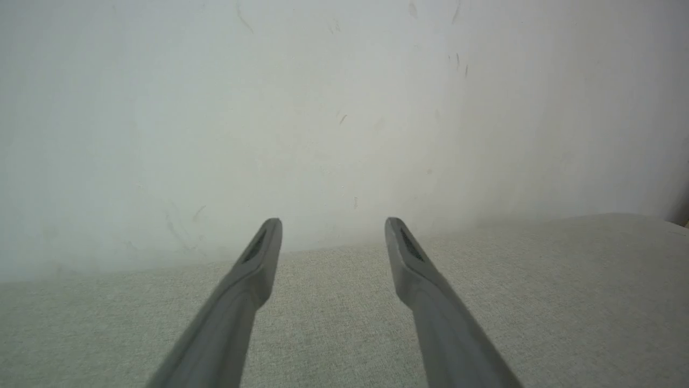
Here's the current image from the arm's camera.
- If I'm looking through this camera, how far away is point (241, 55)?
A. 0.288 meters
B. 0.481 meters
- A.
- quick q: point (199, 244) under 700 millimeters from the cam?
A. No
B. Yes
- B.
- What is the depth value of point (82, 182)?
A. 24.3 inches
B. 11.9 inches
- B.
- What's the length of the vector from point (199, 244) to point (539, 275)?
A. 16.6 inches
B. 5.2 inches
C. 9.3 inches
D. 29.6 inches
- A.
